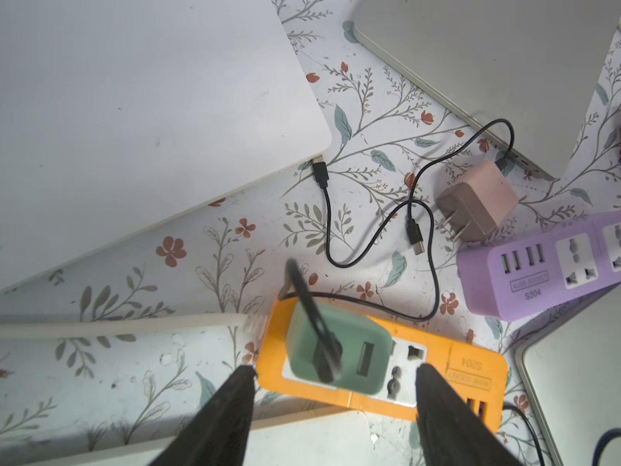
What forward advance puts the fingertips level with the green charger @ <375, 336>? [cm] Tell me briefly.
1.5 cm along the approach axis.
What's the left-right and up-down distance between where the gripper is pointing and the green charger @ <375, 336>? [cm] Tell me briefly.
About 1.4 cm right and 0.3 cm up.
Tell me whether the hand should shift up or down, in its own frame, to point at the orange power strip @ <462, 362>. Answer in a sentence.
It's down in the gripper's frame.
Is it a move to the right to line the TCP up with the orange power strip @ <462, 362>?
Yes
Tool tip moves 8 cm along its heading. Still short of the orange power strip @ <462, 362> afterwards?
No
